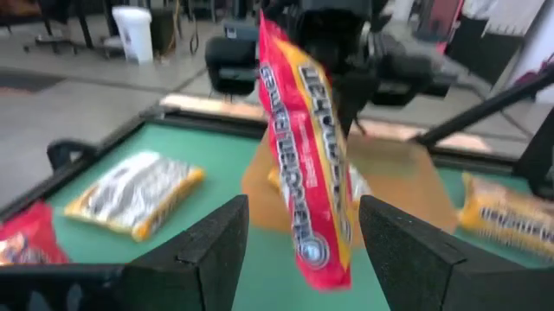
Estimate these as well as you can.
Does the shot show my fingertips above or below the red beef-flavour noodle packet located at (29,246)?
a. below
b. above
b
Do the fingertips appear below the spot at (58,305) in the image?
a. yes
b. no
b
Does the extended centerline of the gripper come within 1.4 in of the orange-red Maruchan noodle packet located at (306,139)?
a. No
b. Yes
b
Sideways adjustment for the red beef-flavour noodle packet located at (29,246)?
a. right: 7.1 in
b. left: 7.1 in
b
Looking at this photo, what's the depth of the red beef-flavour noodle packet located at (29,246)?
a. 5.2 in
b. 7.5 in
b
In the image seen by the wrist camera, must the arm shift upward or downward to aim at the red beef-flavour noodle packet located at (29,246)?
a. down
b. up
a
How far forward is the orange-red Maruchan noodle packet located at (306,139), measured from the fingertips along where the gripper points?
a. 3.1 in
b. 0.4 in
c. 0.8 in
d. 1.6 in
c
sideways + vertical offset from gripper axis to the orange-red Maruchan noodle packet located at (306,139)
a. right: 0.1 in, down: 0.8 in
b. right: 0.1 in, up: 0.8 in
b
